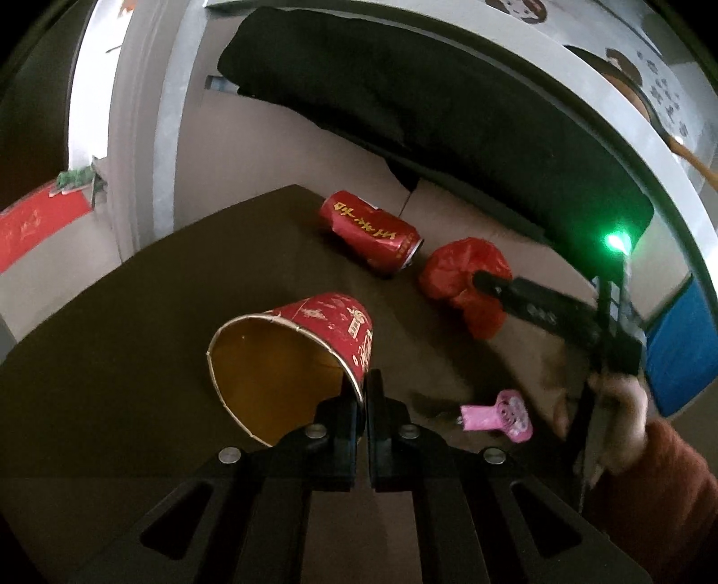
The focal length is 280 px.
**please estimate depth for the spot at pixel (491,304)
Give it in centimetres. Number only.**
24.2

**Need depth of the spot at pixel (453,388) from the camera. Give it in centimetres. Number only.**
21.1

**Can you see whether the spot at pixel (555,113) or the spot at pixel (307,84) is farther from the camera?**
spot at pixel (307,84)

